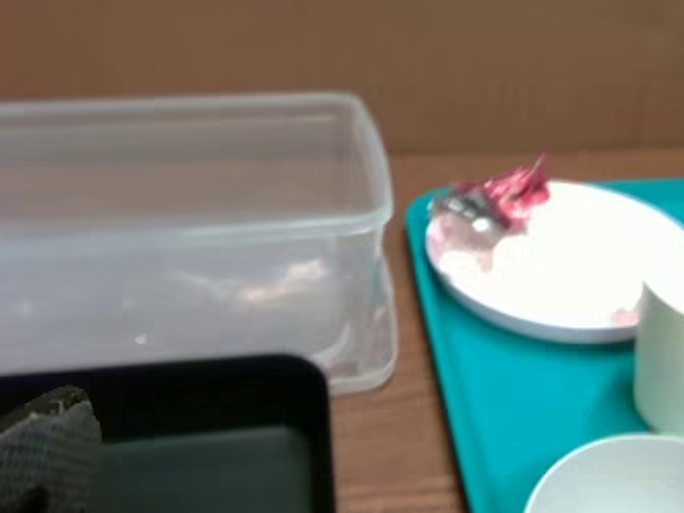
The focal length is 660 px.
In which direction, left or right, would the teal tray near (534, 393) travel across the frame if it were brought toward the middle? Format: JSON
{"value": "left"}
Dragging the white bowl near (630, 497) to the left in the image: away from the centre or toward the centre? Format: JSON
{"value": "toward the centre"}
